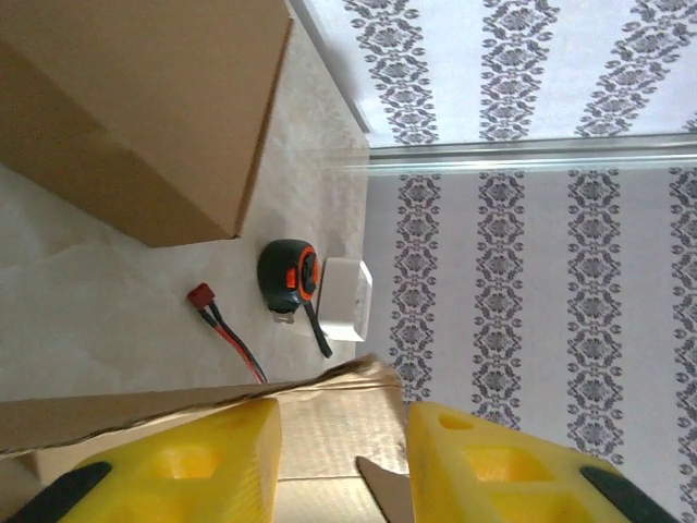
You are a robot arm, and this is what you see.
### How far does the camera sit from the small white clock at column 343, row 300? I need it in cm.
47.2

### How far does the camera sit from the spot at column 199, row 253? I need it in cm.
26.9

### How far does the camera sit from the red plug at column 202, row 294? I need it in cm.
26.0

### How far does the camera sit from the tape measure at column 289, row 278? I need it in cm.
33.1

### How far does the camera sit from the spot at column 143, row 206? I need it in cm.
18.4

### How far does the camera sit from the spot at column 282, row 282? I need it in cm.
33.3

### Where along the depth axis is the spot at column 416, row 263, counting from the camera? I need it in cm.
71.6

